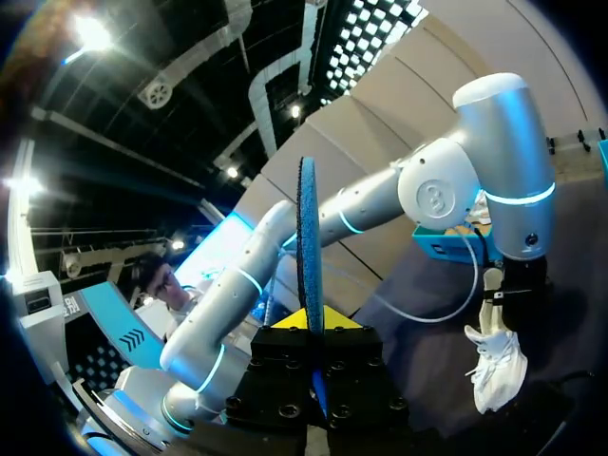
the spot at pixel <233, 190> camera range:
6.17 metres.
the spot at pixel <370, 147> z distance from camera:
1.87 metres.
3D dist the spot at pixel <262, 142> to the spot at pixel <329, 291>:
5.29 metres.
